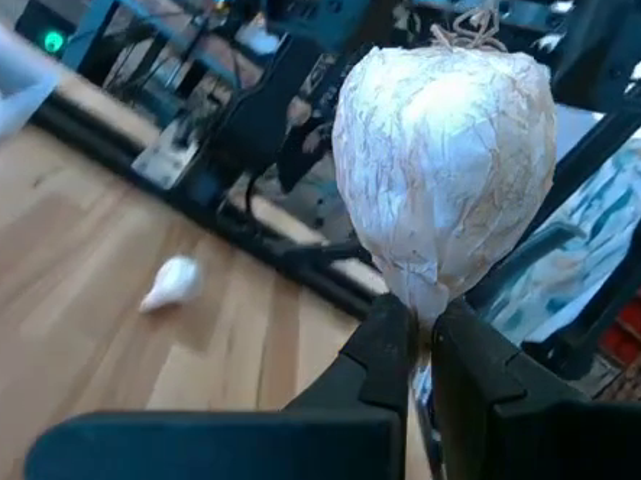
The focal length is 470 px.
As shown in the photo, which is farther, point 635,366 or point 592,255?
point 592,255

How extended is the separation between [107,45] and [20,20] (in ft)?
1.73

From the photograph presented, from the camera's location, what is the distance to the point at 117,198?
1.791 feet

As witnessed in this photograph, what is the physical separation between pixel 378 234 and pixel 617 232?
254.6 cm

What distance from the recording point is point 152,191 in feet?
1.93

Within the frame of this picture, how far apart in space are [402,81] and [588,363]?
0.78m

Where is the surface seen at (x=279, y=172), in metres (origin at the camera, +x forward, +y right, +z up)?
(0.575, -0.047, 0.081)

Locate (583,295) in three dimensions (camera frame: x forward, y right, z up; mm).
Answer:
(2162, 1293, -275)

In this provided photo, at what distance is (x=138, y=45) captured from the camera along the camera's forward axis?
2.31m

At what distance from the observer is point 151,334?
16.83 inches

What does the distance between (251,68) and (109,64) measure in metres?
0.95

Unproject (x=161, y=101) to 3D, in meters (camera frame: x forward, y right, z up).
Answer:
(2.478, -0.798, 0.703)

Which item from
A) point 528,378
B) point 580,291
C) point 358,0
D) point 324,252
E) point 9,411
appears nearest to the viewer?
point 528,378

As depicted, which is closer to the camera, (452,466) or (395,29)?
(452,466)

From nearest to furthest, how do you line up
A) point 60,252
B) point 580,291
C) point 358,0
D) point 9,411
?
point 358,0, point 9,411, point 60,252, point 580,291

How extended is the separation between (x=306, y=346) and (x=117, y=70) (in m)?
2.13

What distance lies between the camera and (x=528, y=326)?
2.29 meters

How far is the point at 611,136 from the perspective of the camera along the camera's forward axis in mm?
540

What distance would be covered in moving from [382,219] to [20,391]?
0.33 m

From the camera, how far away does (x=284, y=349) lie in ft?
1.72

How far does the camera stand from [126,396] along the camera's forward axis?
368 mm

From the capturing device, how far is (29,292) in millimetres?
387

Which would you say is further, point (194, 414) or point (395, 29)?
point (395, 29)
